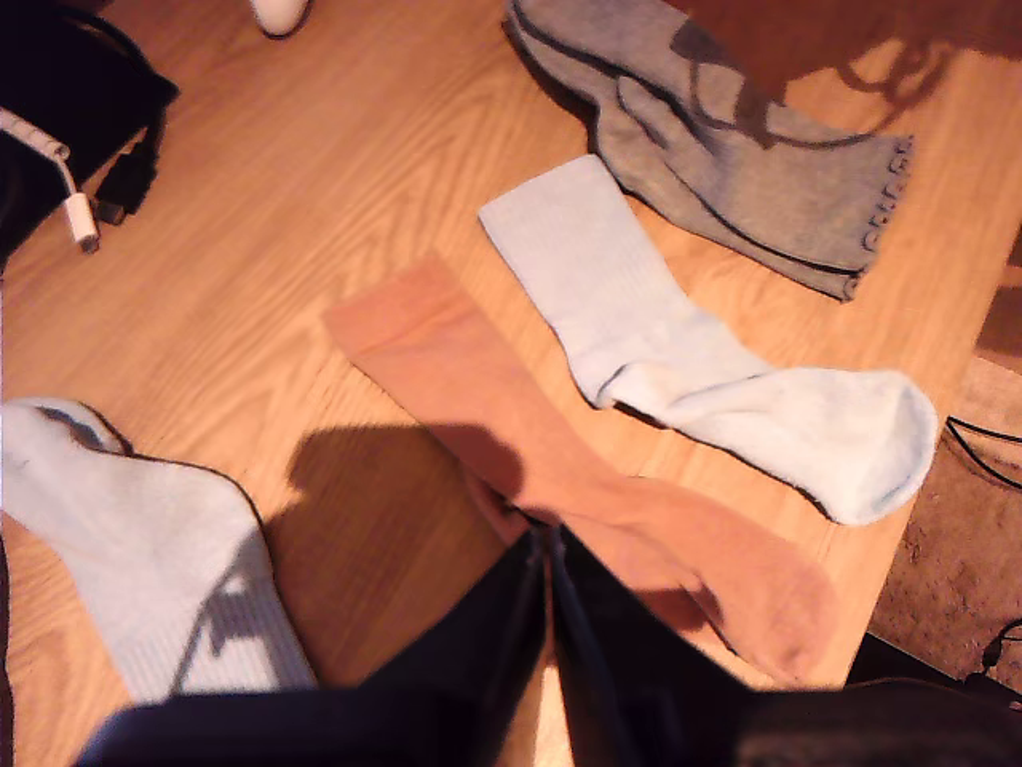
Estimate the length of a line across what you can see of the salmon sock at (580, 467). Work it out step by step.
Physical size ≈ 24.9 cm
Edges: (360, 292), (821, 659)
Size in the image = √((821 - 360)² + (659 - 292)²) = 589 px
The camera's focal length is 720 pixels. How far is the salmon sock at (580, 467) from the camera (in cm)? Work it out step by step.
Depth = focal length × physical size / size in the image = 720 × 24.9 / 589 = 30.4 cm
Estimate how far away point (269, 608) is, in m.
0.299
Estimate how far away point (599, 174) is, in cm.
37.1
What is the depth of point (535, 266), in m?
0.360
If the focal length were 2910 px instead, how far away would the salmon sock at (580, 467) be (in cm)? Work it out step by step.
Depth = focal length × physical size / size in the image = 2910 × 24.9 / 589 = 123.0 cm
